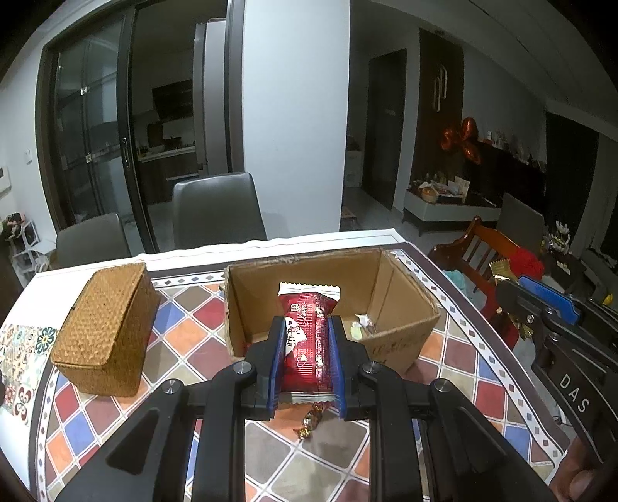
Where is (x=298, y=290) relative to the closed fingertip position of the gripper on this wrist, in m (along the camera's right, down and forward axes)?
(-0.004, -0.019, 0.002)

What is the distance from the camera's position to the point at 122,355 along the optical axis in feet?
0.848

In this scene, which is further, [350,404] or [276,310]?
[276,310]

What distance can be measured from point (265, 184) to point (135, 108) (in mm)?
2974

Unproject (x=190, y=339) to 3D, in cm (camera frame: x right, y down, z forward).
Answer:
(-20.7, 13.8, 37.5)

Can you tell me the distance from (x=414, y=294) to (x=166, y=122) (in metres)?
3.879

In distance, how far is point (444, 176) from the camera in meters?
2.244

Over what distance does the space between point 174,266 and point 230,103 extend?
3.147ft

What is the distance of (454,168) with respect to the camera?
88.16 inches

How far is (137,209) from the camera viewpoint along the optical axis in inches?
49.69

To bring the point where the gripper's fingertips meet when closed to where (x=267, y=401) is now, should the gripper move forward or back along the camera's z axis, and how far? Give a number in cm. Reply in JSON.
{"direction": "back", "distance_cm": 6.7}

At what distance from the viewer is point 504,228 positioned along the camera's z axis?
3.640ft

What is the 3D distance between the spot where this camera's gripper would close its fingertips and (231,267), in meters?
0.198

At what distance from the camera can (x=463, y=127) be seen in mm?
1955

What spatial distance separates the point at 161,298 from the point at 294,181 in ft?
3.554

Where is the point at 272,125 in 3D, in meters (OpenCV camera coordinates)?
(-0.180, -0.745, 1.128)

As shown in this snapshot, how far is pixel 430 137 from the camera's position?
2.031 meters

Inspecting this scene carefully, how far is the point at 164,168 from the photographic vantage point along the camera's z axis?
2734 millimetres

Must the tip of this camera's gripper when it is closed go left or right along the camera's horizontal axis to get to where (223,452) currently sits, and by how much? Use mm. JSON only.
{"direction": "left", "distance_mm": 20}

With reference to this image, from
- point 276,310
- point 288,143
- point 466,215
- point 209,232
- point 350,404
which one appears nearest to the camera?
point 350,404

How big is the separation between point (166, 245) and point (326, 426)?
2.362 meters

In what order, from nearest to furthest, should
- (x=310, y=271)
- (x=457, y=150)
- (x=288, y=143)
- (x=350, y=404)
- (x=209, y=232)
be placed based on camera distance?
(x=350, y=404) < (x=310, y=271) < (x=209, y=232) < (x=288, y=143) < (x=457, y=150)

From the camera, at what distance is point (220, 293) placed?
18.96 inches

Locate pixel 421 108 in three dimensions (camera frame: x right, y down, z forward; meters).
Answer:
(1.184, -1.582, 1.844)

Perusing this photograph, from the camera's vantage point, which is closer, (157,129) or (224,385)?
(224,385)

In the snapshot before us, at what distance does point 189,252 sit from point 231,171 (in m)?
0.806
